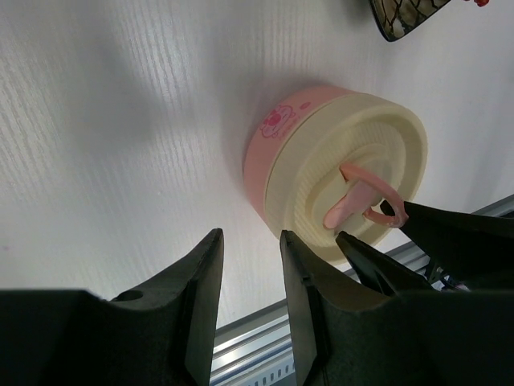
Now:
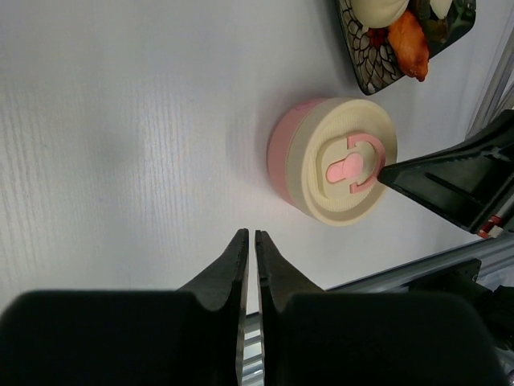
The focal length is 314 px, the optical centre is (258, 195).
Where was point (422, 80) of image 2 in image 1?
[482, 4]
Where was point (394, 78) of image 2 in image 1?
[437, 5]
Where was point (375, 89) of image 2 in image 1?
[405, 29]
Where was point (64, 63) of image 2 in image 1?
out of view
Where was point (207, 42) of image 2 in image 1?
out of view
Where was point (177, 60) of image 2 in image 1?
[62, 27]
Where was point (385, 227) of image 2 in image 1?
hidden
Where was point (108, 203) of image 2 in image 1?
[18, 249]
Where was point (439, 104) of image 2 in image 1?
[501, 29]
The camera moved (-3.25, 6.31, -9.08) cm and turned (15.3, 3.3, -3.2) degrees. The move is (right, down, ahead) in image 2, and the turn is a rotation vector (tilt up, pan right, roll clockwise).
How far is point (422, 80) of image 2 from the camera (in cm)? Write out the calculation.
Match in image 1: (482, 4)
Lens distortion: small
Corrected for the turn = (482, 4) rotated by (-15.3, -3.3, 3.2) degrees = (441, 119)
Shift in y = 119 - 80 = 39 px
Pixels from centre = 119 - 195 = -76 px
Depth = (focal length * move down - pixels from centre * move ahead) / shift = (314 * 6.31 - (-76) * (-9.08)) / 39 = (1981.34 - 690.08) / 39 = 1291.26 / 39 = 33.1 cm
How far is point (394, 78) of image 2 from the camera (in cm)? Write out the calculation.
Match in image 1: (437, 5)
Lens distortion: small
Corrected for the turn = (437, 5) rotated by (-15.3, -3.3, 3.2) degrees = (403, 117)
Shift in y = 117 - 78 = 39 px
Pixels from centre = 117 - 195 = -78 px
Depth = (focal length * move down - pixels from centre * move ahead) / shift = (314 * 6.31 - (-78) * (-9.08)) / 39 = (1981.34 - 708.24) / 39 = 1273.1 / 39 = 32.6 cm
